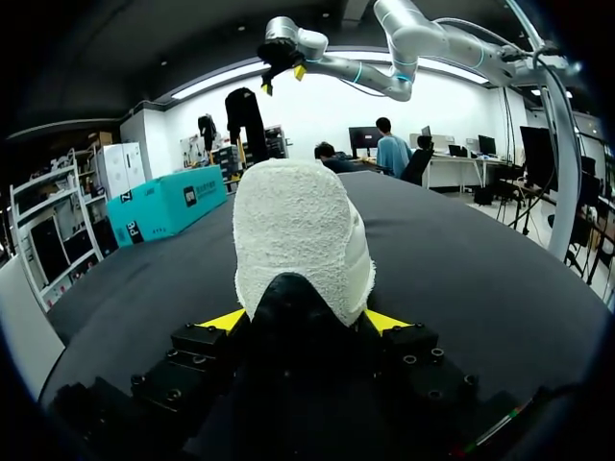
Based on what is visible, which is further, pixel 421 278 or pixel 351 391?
pixel 421 278

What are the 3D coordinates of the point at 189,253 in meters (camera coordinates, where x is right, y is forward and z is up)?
(-0.204, 0.316, -0.031)

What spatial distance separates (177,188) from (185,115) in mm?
3664

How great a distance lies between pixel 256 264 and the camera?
92mm

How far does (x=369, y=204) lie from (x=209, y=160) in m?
2.846

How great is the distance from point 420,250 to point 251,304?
0.205 m

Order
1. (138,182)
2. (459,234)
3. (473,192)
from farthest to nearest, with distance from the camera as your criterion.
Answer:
(473,192)
(138,182)
(459,234)

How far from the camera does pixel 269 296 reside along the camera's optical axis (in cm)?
8.4

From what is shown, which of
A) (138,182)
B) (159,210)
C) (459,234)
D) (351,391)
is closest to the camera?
(351,391)

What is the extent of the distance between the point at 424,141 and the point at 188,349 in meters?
2.337

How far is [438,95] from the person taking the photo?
8.109ft

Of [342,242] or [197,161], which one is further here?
[197,161]

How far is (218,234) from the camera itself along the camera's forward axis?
38.3 centimetres

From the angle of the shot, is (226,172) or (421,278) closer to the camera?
(421,278)

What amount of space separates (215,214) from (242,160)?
1.901 m

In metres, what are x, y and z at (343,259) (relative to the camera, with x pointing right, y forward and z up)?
(0.017, 0.090, -0.011)

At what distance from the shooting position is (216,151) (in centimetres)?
261.1

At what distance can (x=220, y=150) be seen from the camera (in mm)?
2606

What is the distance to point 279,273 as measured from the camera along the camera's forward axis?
0.088 meters

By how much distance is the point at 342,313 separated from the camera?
0.090 m

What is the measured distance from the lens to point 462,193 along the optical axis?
304.7cm

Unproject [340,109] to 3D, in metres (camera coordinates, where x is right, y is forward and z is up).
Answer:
(0.560, 2.766, 2.028)

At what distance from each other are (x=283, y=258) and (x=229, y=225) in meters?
0.387
